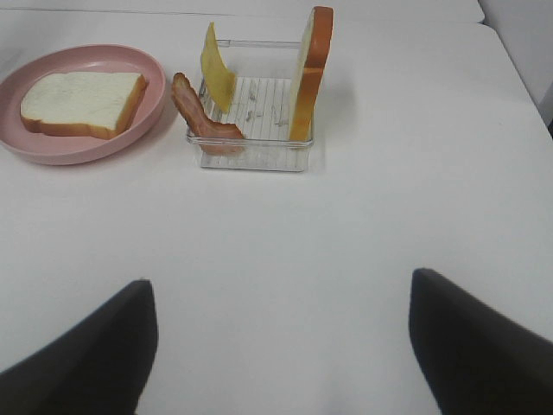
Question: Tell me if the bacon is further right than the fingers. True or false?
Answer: false

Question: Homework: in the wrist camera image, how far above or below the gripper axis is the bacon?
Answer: up by 0.4 cm

